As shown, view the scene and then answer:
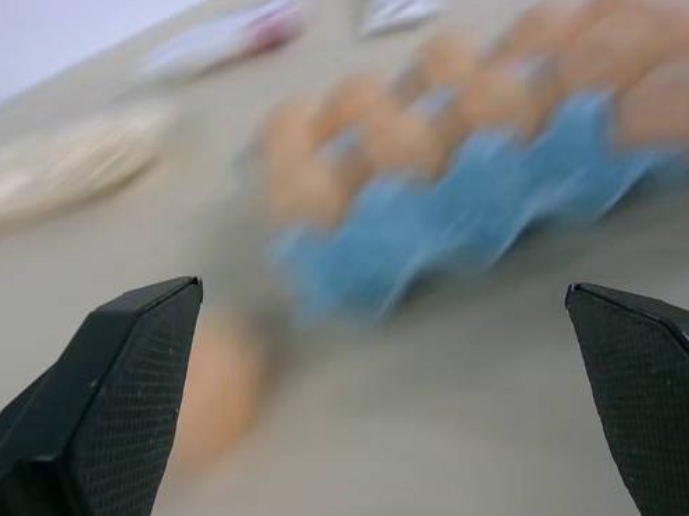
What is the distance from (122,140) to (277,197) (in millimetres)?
177

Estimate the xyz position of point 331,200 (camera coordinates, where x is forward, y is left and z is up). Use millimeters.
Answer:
(227, 5, 24)

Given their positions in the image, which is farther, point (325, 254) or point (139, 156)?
point (139, 156)

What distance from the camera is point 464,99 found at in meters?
0.23

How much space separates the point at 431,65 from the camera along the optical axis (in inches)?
9.98

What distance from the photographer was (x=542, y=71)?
0.778 feet

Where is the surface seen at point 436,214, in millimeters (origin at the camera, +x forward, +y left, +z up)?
(210, -35, 17)

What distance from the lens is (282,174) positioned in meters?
0.24

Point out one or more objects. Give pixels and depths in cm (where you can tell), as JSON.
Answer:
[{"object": "loose egg", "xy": [220, 393], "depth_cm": 17.5}, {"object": "egg carton", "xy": [460, 226]}]

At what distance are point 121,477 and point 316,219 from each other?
0.551 feet

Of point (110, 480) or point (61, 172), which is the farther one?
point (61, 172)

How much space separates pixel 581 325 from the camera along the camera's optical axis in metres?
0.10

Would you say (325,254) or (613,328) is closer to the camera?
(613,328)

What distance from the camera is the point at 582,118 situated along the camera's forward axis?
195mm

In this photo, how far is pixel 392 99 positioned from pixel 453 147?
0.156ft

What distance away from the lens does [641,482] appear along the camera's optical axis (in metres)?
0.08

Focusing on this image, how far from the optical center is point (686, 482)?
0.07 meters

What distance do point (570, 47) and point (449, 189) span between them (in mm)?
96
